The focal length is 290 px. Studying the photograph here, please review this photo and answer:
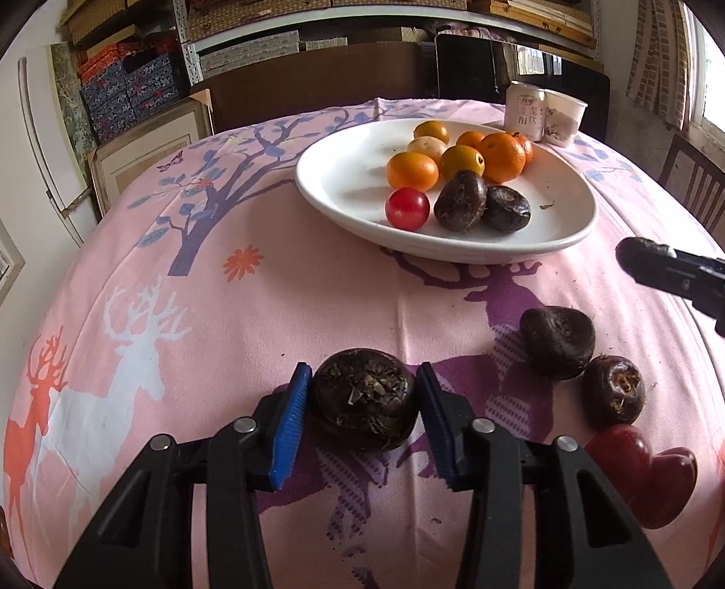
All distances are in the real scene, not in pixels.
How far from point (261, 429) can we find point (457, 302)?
0.401ft

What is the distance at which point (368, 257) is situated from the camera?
18.6cm

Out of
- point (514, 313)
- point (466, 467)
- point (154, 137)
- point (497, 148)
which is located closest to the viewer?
point (466, 467)

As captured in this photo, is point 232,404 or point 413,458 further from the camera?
point 232,404

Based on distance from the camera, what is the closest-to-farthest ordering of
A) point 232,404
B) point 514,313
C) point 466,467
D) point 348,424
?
1. point 466,467
2. point 348,424
3. point 232,404
4. point 514,313

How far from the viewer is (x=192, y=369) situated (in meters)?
0.14

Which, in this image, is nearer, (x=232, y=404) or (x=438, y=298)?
(x=232, y=404)

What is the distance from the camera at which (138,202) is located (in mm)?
306

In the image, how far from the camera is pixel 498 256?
138 millimetres

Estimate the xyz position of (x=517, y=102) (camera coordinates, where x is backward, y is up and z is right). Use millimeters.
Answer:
(-307, 278, 223)

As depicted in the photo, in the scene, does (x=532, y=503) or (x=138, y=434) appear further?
(x=138, y=434)

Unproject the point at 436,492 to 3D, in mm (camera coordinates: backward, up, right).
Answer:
(-95, -80, 30)

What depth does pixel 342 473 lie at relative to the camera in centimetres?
10.4

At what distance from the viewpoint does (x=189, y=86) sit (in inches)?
30.75

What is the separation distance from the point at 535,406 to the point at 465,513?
0.196 ft

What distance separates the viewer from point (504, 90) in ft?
5.99

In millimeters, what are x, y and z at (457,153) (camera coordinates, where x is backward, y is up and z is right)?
(-207, 114, 76)

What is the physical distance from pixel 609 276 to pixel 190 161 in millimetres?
561

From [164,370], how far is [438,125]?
32.5 cm

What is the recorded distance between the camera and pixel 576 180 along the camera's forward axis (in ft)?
0.65

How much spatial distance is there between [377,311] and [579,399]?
12.0 cm

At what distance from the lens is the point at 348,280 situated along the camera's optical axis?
17.4 cm

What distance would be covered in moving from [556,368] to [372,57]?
114.9cm
